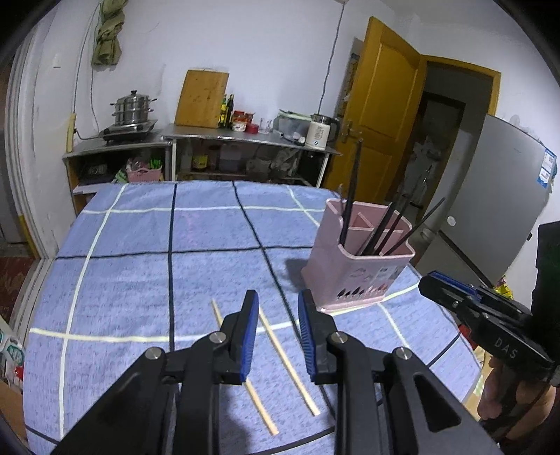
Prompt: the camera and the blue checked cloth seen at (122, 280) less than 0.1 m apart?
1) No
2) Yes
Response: 1)

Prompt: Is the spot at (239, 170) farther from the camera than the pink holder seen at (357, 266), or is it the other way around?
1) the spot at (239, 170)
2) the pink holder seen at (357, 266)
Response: 1)

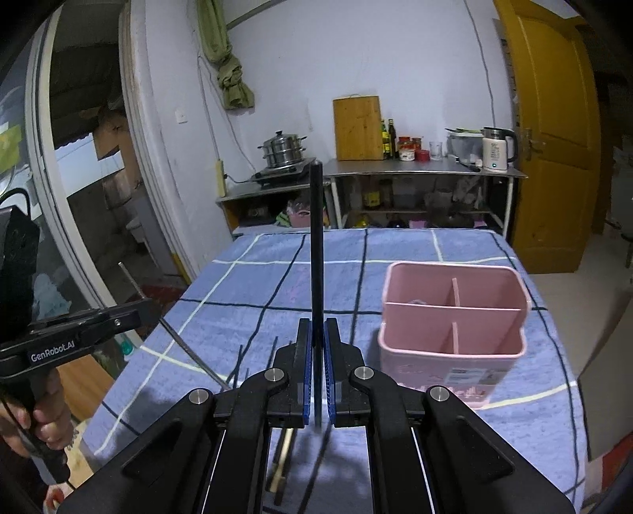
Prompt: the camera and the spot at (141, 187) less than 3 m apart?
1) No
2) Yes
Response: 2)

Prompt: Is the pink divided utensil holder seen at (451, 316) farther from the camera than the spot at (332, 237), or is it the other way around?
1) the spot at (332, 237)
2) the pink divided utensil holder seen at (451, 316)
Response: 1)

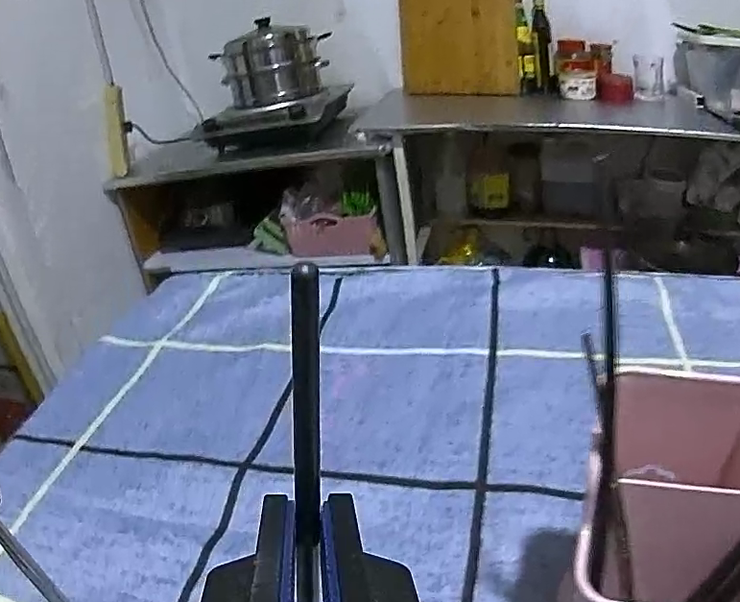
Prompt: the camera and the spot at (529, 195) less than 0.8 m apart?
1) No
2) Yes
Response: 1)

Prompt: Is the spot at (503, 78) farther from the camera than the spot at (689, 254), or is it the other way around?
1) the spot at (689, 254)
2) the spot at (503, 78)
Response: 2)

